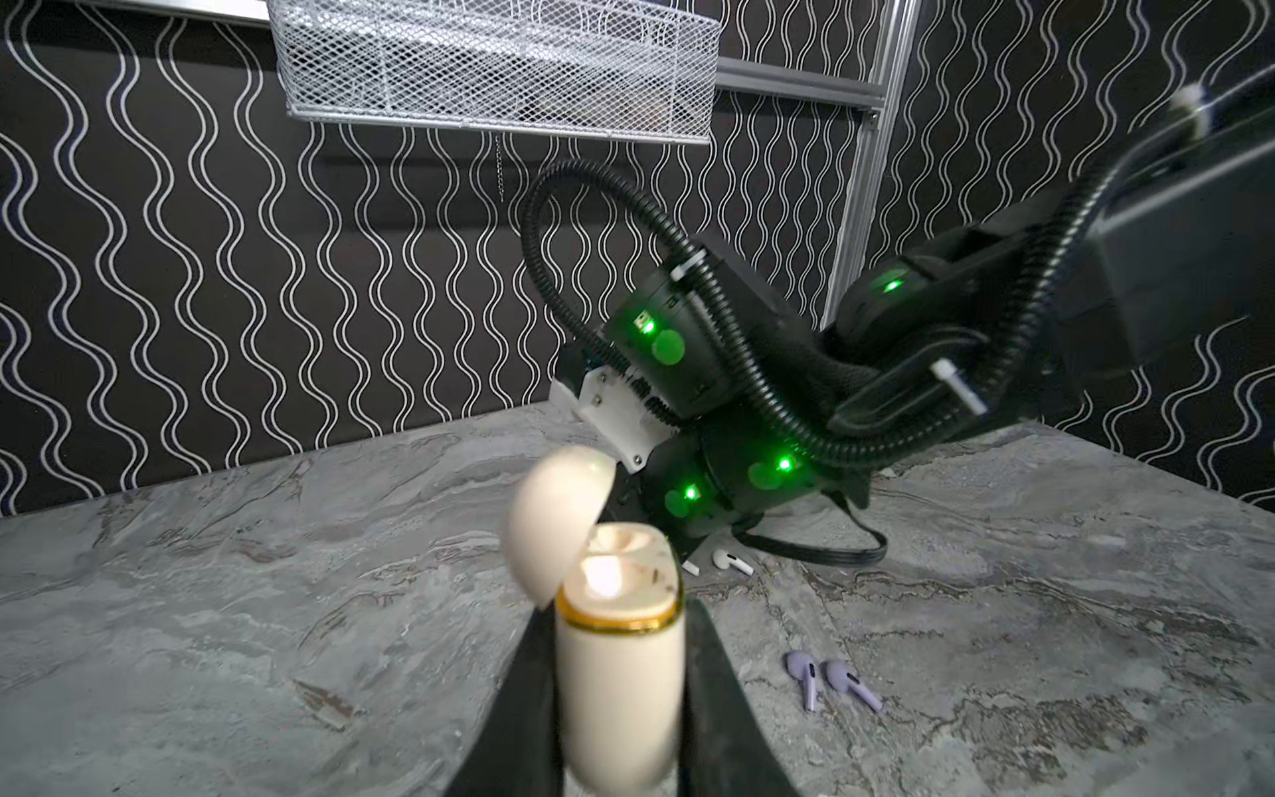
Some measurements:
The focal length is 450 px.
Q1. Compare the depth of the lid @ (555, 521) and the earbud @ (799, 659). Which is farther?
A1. The farther one is the earbud.

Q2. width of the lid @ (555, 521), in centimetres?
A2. Roughly 1.4 cm.

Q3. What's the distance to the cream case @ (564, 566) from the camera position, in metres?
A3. Depth: 0.070 m.

